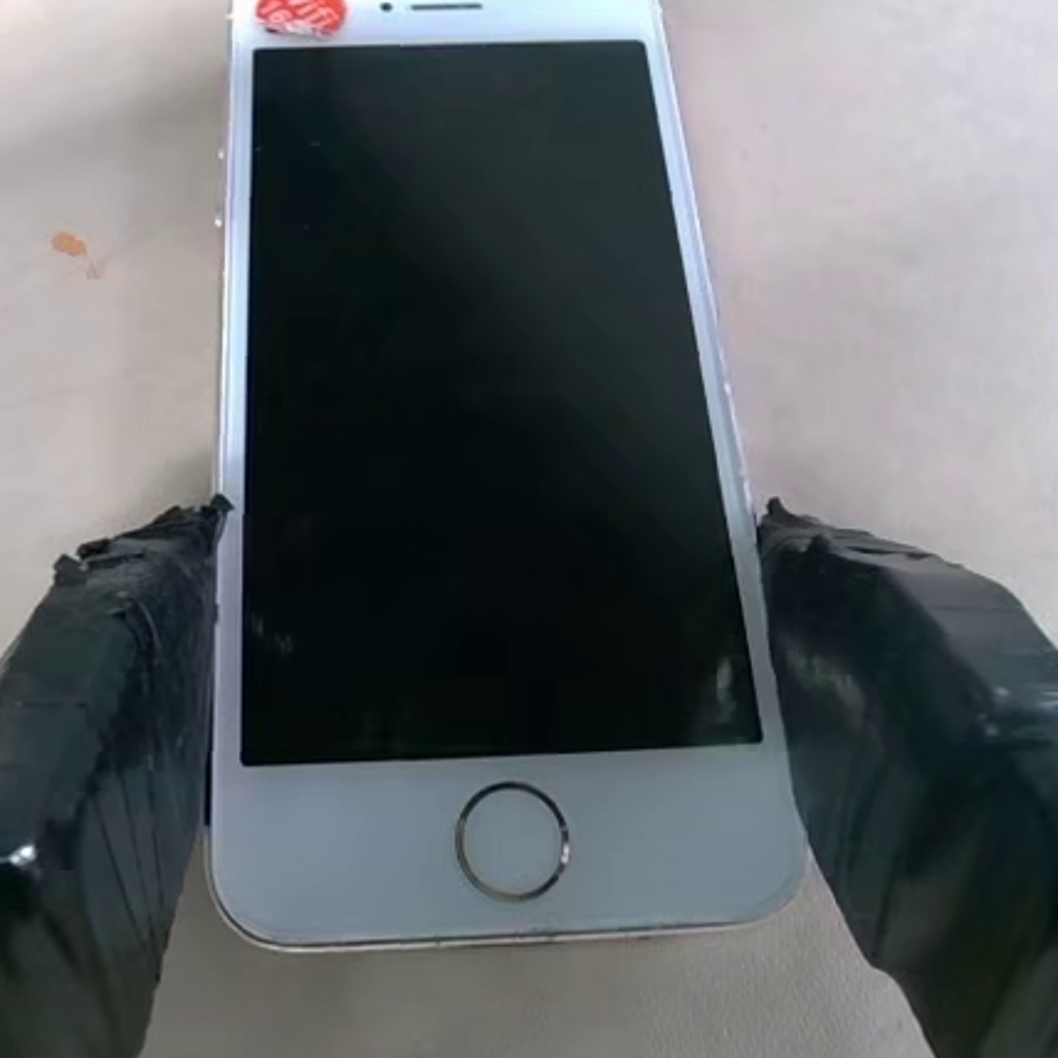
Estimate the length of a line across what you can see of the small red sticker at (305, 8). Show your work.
Real size ≈ 1.2 cm
Edges: (255, 8), (347, 8)
Size in pixels = 347 − 255 = 92 px
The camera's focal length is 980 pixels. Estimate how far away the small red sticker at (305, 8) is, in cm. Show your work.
Depth = focal length × real size / size in pixels = 980 × 1.2 / 92 = 12.8 cm
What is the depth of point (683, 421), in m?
0.106
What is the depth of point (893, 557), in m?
0.080
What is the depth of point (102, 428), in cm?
11.9
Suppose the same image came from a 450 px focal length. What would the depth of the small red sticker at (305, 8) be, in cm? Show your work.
Depth = focal length × real size / size in pixels = 450 × 1.2 / 92 = 5.9 cm
